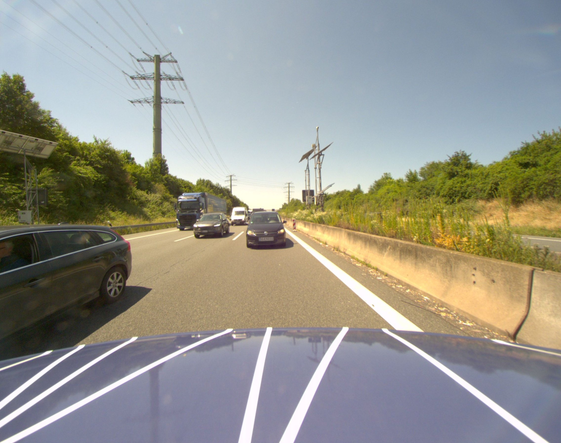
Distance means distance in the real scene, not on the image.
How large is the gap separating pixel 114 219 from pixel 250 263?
22880 millimetres

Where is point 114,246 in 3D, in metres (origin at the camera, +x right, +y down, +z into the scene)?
(-3.25, 0.48, 4.24)

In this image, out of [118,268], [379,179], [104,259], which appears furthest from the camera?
[379,179]

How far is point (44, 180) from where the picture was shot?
57.7 feet

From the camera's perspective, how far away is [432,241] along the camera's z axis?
5261mm

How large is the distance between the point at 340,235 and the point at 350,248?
121 cm

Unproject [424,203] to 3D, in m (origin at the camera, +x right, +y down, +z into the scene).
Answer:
(23.38, -2.92, 37.97)

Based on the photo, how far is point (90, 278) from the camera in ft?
11.1

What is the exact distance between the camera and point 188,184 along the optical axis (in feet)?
208

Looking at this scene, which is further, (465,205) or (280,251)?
(465,205)

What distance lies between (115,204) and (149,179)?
15126 mm

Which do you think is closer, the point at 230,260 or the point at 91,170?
the point at 230,260

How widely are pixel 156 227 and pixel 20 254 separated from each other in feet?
85.0

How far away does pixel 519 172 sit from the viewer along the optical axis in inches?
1027

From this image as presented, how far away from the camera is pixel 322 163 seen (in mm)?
15536

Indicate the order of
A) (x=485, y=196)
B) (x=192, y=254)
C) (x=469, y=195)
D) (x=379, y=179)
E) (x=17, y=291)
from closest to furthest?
(x=17, y=291) < (x=192, y=254) < (x=485, y=196) < (x=469, y=195) < (x=379, y=179)

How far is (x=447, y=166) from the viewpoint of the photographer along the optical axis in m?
35.7

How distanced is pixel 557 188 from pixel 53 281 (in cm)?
3636

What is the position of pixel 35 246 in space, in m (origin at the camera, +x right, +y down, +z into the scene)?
(-3.16, 0.32, 2.74)

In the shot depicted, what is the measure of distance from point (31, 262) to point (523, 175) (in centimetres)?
3674

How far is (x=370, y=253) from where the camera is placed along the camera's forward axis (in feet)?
20.4

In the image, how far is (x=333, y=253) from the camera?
885 cm

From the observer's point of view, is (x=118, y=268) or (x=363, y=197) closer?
(x=118, y=268)
